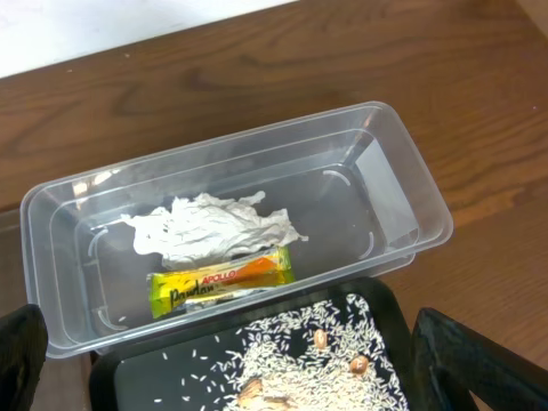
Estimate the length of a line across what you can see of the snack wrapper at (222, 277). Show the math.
Actual span ≈ 13.4 cm
Edges: (150, 297), (288, 261)
Apparent span = sqrt((288 - 150)^2 + (297 - 261)^2) = 143 px
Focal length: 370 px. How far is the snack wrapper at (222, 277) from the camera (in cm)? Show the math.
Depth = focal length * actual span / apparent span = 370 * 13.4 / 143 = 34.7 cm
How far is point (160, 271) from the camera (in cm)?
36.6
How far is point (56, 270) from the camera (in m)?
0.293
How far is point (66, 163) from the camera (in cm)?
41.5
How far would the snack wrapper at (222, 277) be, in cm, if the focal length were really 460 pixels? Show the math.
Depth = focal length * actual span / apparent span = 460 * 13.4 / 143 = 43.1 cm
